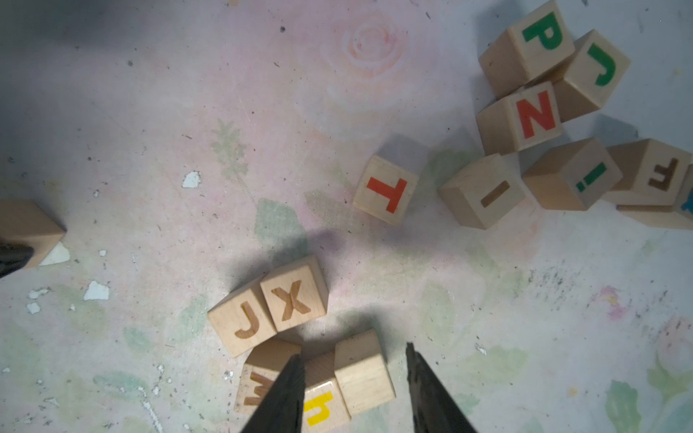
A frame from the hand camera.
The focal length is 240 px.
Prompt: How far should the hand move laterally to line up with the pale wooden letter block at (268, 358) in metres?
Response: 0.054 metres to the left

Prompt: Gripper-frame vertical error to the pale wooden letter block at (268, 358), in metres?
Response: 0.050 metres down

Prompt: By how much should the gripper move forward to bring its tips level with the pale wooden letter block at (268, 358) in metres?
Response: 0.037 metres

